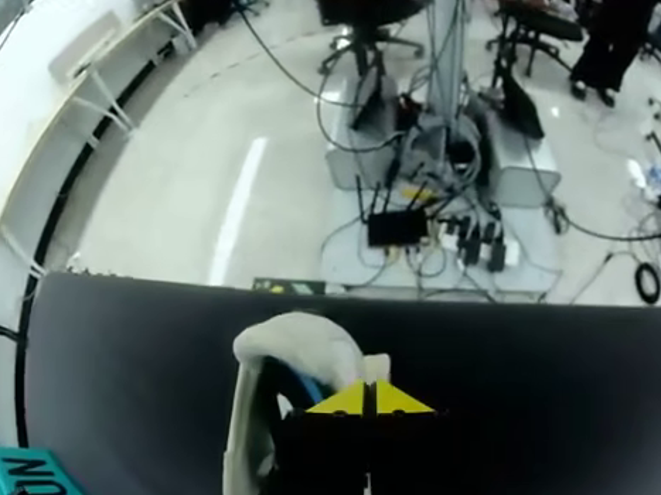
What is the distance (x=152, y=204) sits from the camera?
1.564m

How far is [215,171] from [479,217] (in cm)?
131.8

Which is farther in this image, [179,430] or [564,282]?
[564,282]

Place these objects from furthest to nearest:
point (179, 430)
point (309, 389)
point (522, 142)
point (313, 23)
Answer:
point (313, 23), point (522, 142), point (179, 430), point (309, 389)

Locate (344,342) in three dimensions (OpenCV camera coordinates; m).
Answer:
(0.007, 0.051, 0.154)

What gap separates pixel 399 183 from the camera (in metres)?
1.018

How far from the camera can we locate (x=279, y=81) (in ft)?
5.915

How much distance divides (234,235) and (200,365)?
1.086 m

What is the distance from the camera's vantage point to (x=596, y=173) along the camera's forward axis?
3.317 ft

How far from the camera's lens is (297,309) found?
0.255 meters

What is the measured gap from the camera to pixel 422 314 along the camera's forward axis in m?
0.230

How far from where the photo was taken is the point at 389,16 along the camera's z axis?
117.5 centimetres

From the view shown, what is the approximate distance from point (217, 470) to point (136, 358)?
156 mm

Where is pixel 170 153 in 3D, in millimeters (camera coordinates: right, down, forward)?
(-1092, -638, 1743)

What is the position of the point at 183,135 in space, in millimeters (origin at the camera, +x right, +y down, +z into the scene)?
(-1041, -783, 1800)

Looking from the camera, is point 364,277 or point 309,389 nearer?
point 309,389

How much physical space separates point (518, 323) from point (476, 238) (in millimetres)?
732

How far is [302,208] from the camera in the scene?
1245 millimetres

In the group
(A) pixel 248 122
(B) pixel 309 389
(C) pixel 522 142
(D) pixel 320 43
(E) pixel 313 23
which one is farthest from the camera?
(E) pixel 313 23

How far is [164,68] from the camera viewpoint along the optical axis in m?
2.628

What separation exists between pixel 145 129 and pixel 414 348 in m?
2.682

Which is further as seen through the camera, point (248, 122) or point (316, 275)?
point (248, 122)

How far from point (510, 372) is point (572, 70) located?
2.117 metres
